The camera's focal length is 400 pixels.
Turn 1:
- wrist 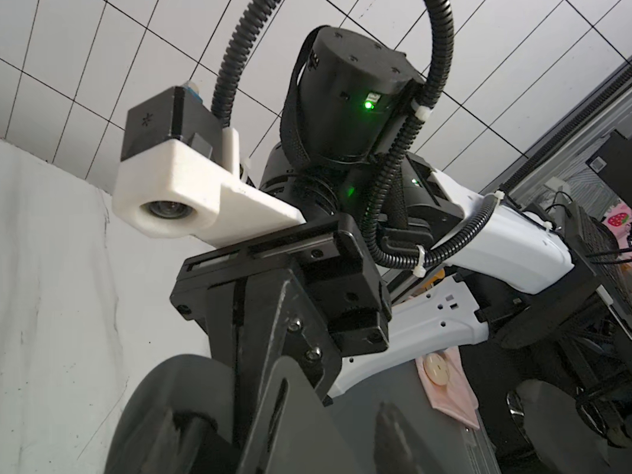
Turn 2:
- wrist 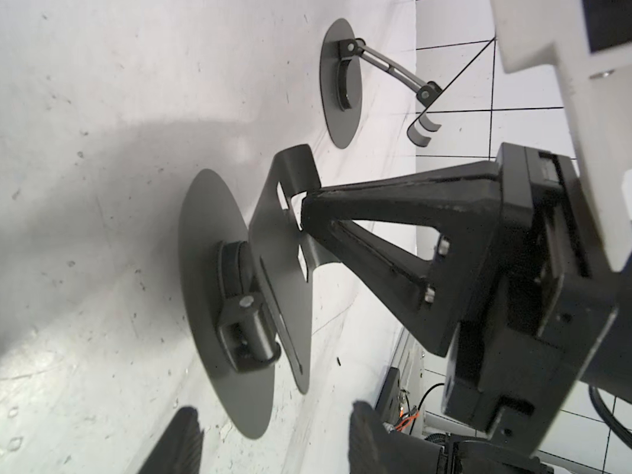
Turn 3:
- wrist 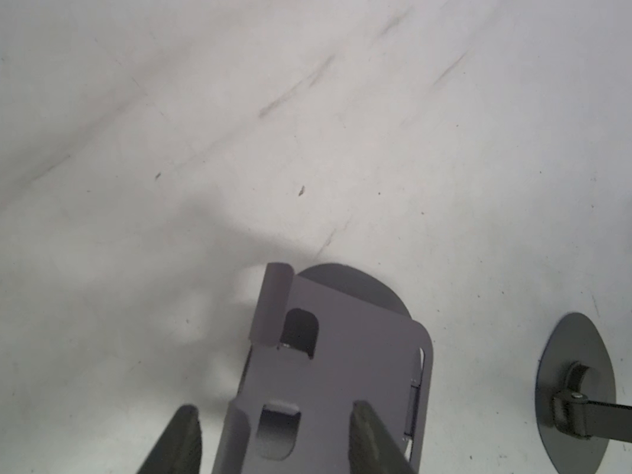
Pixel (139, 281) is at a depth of 11.5 cm.
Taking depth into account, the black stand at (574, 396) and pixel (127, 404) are 23.2 cm apart.
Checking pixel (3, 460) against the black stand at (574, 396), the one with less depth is pixel (3, 460).
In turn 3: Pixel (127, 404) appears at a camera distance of 11.3 cm.
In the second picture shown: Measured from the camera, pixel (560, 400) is 13.0 cm away.
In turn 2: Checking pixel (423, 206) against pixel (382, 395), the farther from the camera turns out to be pixel (382, 395).
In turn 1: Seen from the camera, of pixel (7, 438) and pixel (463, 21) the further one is pixel (463, 21).
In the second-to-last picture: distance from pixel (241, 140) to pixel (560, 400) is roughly 13.9 cm
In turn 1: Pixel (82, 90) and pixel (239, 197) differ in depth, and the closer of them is pixel (239, 197).
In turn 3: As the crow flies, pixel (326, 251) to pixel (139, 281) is 7.1 cm.
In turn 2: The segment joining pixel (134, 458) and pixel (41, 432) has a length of 4.2 cm.
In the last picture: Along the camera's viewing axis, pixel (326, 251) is 15.8 cm out.
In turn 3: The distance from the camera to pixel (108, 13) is 10.8 cm.
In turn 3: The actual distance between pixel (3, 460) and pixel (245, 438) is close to 6.1 cm.
